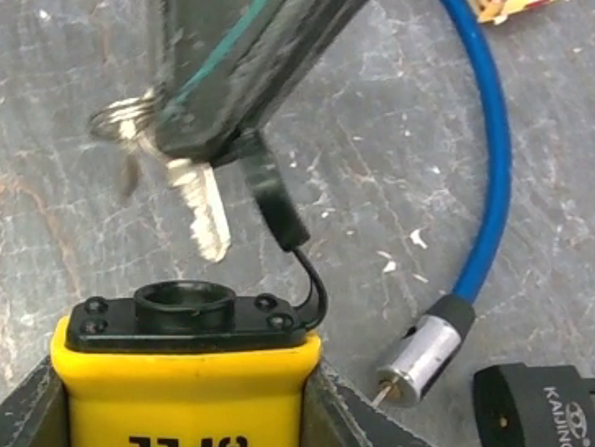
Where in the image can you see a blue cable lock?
(499,141)

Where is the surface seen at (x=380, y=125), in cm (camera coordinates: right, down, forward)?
(4.4, -5.3, 40.9)

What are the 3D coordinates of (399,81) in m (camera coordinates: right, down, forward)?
(0.057, -0.081, 0.429)

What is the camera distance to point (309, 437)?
0.402 ft

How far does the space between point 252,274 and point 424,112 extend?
0.500 feet

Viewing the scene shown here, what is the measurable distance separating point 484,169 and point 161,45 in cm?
31.4

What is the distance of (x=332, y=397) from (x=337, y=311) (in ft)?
0.77

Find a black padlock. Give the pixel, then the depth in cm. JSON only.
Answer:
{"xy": [554, 419], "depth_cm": 33.2}

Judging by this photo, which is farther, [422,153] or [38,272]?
[422,153]

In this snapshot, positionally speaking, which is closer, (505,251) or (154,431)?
(154,431)

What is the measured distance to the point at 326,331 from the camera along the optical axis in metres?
0.34

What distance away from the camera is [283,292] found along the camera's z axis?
0.34 meters

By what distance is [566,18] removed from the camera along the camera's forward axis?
50.4cm

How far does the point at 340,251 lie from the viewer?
14.35 inches

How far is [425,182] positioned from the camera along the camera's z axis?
403 millimetres

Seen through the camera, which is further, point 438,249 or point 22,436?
point 438,249

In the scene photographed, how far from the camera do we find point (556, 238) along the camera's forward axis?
0.42 meters

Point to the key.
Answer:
[205,212]

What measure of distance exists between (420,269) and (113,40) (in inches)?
7.89

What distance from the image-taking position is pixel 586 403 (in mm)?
345
